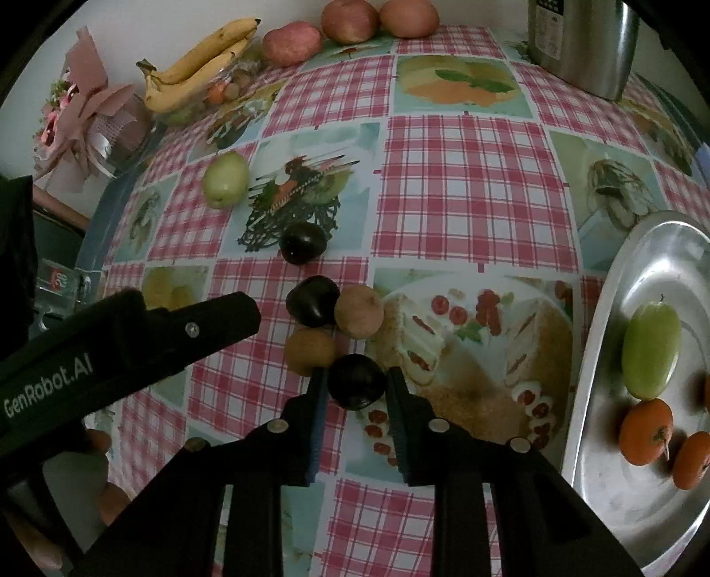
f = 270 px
What's the z-distance of pixel (182,381) from the camera?
17.5cm or so.
Which of pixel (489,379) and pixel (163,107) is at the front, depth-wise?
Pretty sure it's pixel (489,379).
Depth estimate for pixel (357,462), please.
Roughly 12.8cm.
Which is closer: pixel (439,304), pixel (207,322)?
It's pixel (207,322).
Distance of pixel (257,377) from the lens?
15.7cm, roughly.
Length of the straight line joining pixel (257,377) and pixel (489,379)?
Around 13.3cm.
